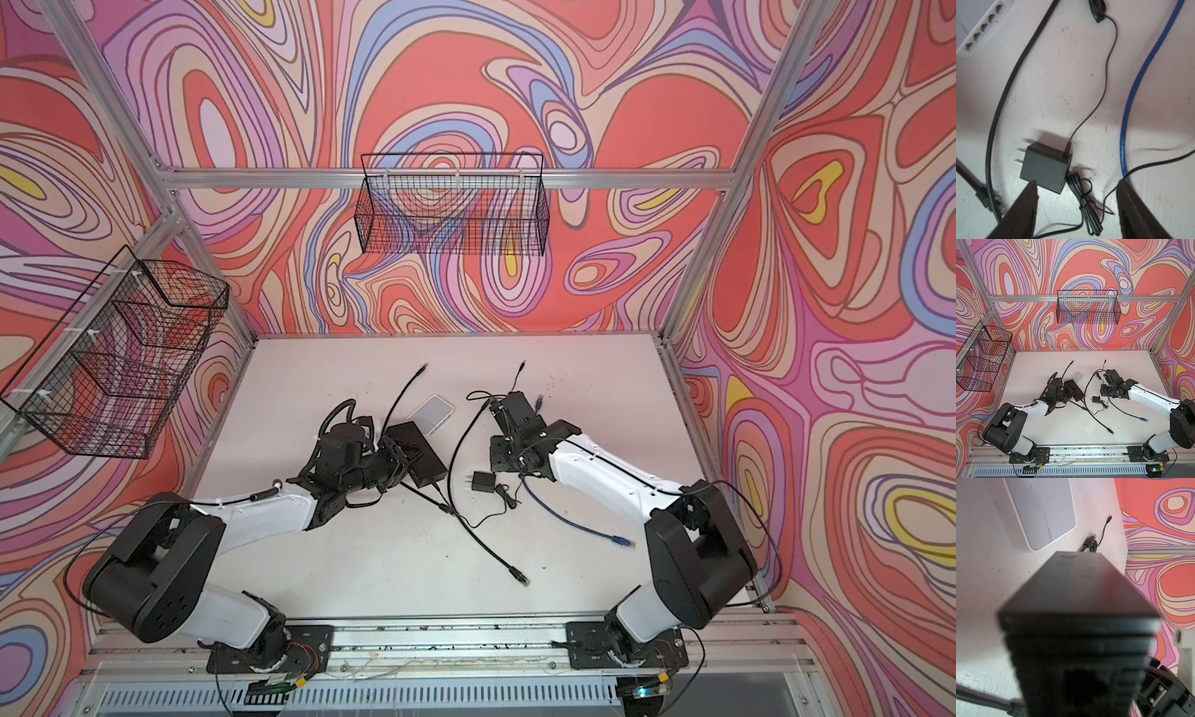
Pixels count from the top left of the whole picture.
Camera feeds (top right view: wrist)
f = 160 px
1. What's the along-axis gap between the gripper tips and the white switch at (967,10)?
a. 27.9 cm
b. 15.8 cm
b. 15.8 cm
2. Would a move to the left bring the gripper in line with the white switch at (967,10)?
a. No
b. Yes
b. Yes
